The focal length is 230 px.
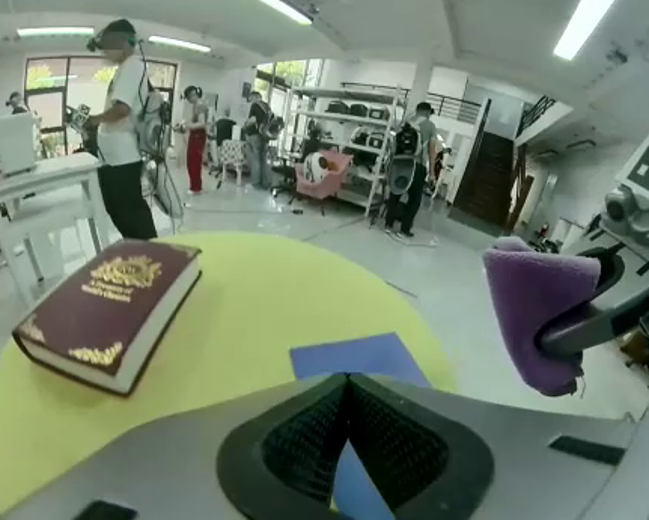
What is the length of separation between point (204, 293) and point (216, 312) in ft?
0.17

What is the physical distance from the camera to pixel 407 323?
0.37 meters

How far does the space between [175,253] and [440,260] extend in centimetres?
320.1

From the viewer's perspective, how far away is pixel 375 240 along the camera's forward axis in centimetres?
308.5

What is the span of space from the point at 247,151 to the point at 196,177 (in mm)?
1073

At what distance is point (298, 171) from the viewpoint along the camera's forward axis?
336.3 cm

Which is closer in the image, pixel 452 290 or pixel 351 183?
pixel 452 290

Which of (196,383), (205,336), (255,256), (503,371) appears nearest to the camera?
(196,383)

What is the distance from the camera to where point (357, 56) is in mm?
3323

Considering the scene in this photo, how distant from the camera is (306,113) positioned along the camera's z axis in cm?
387.3

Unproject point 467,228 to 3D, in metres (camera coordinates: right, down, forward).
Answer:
(2.565, -0.582, 3.601)

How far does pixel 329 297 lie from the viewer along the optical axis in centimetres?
39.8

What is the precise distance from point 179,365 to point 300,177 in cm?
344.3

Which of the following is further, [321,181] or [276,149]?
[276,149]

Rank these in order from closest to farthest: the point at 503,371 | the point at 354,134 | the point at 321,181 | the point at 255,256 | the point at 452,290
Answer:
the point at 255,256
the point at 503,371
the point at 452,290
the point at 321,181
the point at 354,134

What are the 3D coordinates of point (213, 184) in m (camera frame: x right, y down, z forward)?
(-2.131, -1.427, 4.020)

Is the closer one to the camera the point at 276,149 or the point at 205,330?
the point at 205,330

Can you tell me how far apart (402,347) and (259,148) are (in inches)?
164.53

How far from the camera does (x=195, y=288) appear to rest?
346mm

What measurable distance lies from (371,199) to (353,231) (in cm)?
82.2

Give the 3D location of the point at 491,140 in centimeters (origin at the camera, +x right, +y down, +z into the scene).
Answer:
(408.8, -300.1, 439.0)

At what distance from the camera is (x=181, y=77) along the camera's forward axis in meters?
4.00

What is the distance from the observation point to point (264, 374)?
0.24 metres
